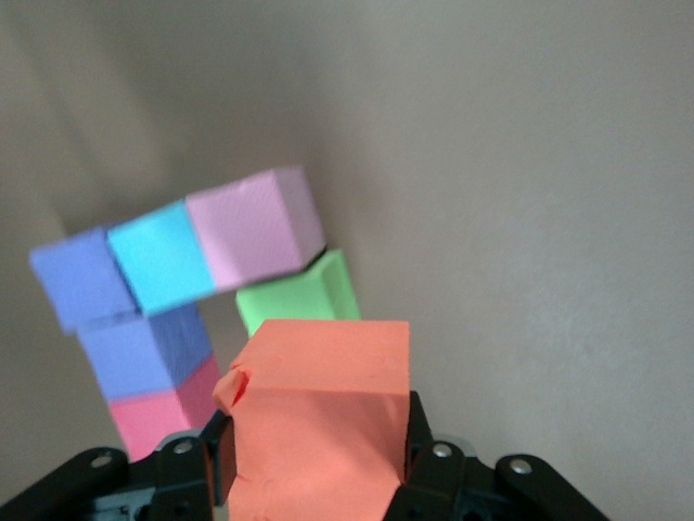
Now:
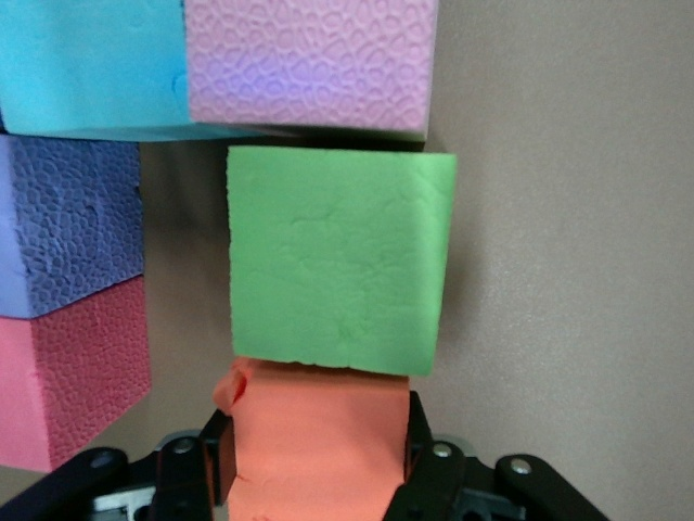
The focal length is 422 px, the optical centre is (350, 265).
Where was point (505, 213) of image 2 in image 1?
[378, 266]
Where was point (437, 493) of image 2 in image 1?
on the gripper
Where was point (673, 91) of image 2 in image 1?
[428, 189]
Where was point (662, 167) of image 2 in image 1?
[440, 223]
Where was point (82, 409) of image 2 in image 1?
hidden
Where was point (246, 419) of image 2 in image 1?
moved
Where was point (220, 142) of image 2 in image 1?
hidden
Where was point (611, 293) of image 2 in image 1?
[444, 288]
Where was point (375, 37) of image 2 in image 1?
[275, 240]
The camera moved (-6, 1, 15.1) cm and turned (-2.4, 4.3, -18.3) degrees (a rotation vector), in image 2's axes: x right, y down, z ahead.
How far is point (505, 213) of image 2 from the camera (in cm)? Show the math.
Match in image 1: (378, 266)
Lens distortion: small
Without the rotation = (378, 266) rotated by (2.4, -4.3, 18.3) degrees = (348, 252)
Disparity in x = 348 − 505 = -157 px
Pixels from centre = 348 − 350 = -2 px
Depth = (focal length × move right − pixels from centre × move ahead) ÷ disparity = (422 × (-6) − (-2) × 15.1) ÷ (-157) = (-2532 − (-30.2)) ÷ (-157) = -2501.8 ÷ (-157) = 15.9 cm
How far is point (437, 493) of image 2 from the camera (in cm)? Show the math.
Match in image 1: it moves with the camera, so can't triangulate
Estimated depth ≈ 8.9 cm
